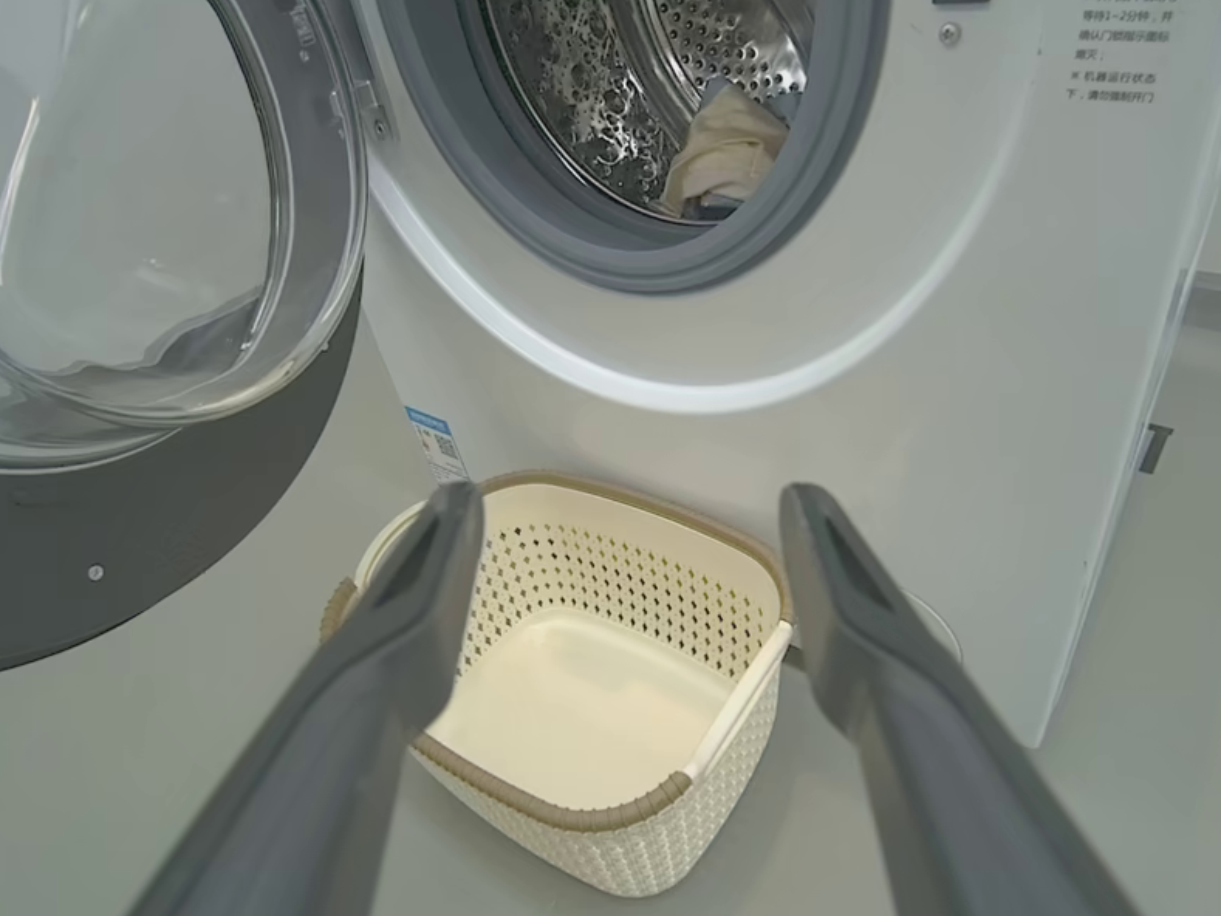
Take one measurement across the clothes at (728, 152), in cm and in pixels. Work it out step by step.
Physical size ≈ 8.1 cm
Opposite edges: (700, 209), (754, 101)
Size in the image = √((754 - 700)² + (209 - 101)²) = 121 px
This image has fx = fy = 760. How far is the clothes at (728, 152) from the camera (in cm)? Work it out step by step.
Depth = focal length · physical size / size in the image = 760 · 8.1 / 121 = 50.9 cm
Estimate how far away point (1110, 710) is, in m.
0.535
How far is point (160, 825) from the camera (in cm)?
56.3
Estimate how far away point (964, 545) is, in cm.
43.3
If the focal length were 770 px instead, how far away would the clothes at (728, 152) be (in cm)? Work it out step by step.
Depth = focal length · physical size / size in the image = 770 · 8.1 / 121 = 51.5 cm
